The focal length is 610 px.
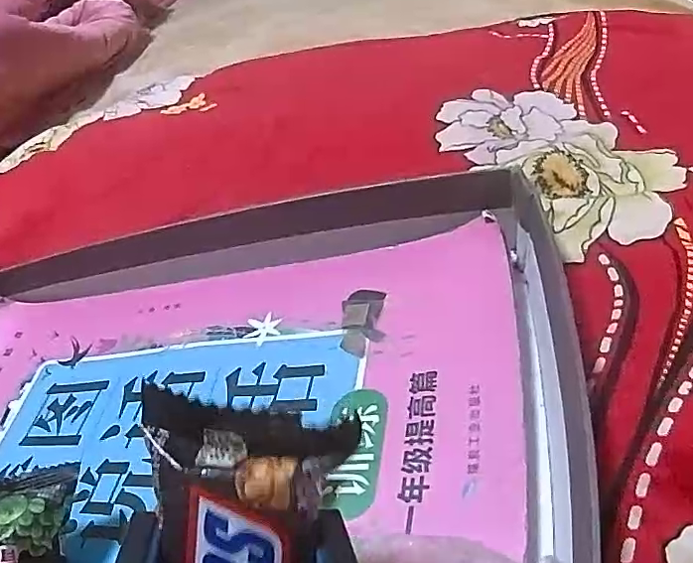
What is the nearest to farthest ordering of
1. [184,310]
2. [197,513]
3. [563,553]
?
[197,513] < [563,553] < [184,310]

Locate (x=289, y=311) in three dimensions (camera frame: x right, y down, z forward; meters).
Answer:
(-0.024, 0.013, 0.256)

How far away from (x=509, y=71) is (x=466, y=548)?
374 millimetres

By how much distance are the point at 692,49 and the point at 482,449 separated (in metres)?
0.398

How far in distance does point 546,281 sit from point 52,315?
25.4cm

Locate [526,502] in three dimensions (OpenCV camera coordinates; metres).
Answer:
(0.052, 0.059, 0.157)

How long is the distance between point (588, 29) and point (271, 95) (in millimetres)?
281

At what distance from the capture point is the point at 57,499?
0.557ft

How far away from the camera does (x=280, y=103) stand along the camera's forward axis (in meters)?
0.481

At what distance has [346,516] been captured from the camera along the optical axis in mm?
170

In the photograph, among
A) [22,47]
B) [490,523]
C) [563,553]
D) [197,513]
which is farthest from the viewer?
[22,47]

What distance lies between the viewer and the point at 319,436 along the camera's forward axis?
119 millimetres

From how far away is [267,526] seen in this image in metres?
0.100

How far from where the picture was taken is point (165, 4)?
1607 mm

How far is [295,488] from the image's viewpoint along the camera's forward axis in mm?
108

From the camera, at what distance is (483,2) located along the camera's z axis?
26.41 inches

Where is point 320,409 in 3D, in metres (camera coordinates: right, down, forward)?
(-0.009, 0.044, 0.208)

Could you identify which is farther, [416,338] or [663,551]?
[416,338]

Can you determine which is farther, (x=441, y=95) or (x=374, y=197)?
(x=441, y=95)

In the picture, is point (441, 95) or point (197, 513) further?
point (441, 95)

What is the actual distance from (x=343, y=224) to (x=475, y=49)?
297 mm

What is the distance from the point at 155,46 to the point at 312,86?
66.6 cm

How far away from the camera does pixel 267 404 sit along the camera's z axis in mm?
216
